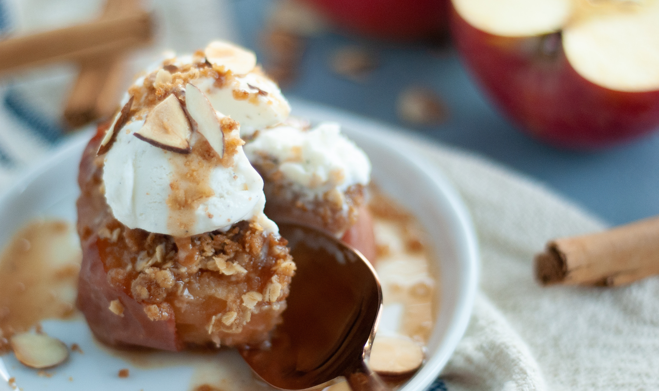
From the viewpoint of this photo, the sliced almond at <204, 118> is 24.0 cm away.
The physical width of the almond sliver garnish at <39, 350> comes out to 1.0 cm.
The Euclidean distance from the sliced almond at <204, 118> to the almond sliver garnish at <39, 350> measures 8.7 cm.
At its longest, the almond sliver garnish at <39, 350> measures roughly 1.7 cm.
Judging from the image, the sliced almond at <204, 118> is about 2.2 cm long.
